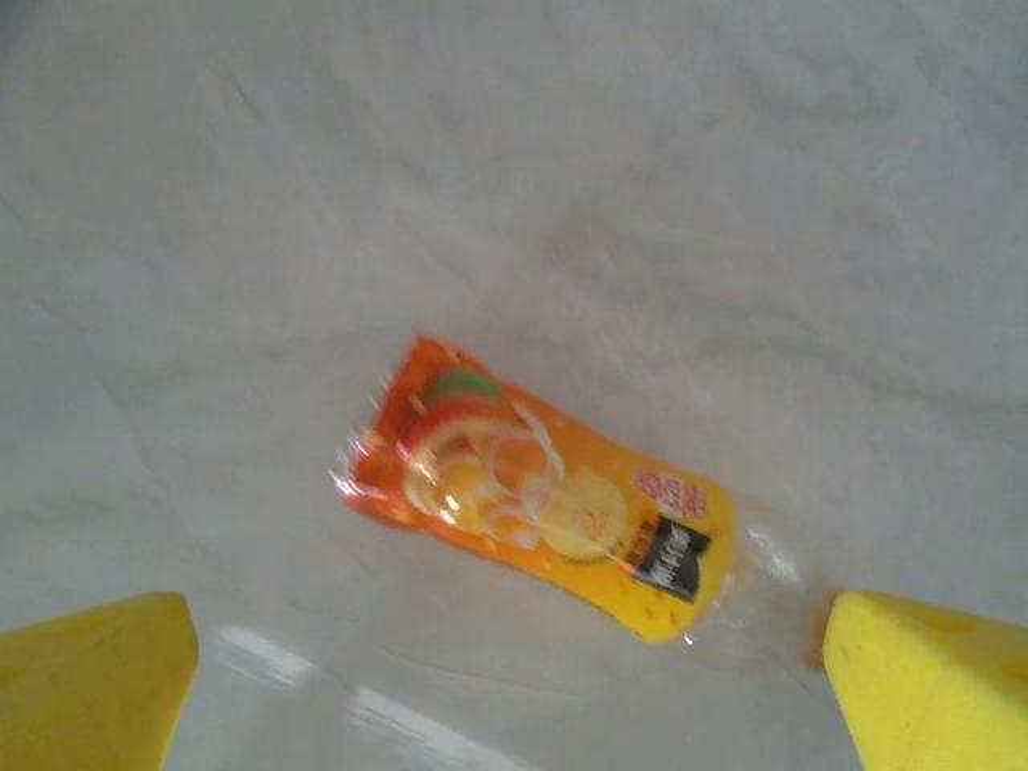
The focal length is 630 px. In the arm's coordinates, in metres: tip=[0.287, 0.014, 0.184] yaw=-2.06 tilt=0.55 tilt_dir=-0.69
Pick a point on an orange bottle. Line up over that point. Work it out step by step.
Orange bottle: at (538, 506)
Going straight down, the gripper lands at: (466, 527)
Gap right in the image ≈ 0.023 m
Gap up in the image ≈ 0.006 m
Image right, in the arm's axes = (cos(yaw), sin(yaw)) = (cos(-2.06), sin(-2.06)) = (-0.470, -0.883)
Image up, in the arm's axes = (-sin(yaw), cos(yaw)) = (0.883, -0.470)
Move = gap right * image right + gap up * image up = 0.023 * (-0.470, -0.883) + 0.006 * (0.883, -0.470) = (-0.006, -0.023) m
New position = tip + move = (0.287, 0.014) + (-0.006, -0.023) = (0.281, -0.009) m
Length of the move = sqrt((-0.006)^2 + (-0.023)^2) = 0.024 m
Lined up before the move (within 0.02 m)? 0.024 >= 0.02, so no
